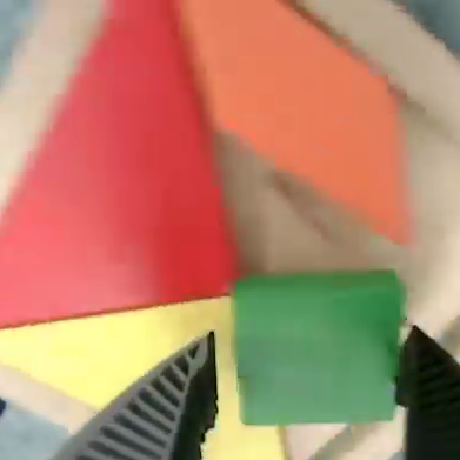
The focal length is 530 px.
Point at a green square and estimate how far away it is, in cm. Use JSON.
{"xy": [315, 332], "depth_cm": 11.9}
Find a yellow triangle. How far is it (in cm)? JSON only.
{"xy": [91, 358], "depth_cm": 13.0}
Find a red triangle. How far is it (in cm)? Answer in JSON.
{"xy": [112, 226], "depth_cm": 11.2}
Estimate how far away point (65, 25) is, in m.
0.092
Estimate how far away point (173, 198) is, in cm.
10.9
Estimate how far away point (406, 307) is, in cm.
12.7
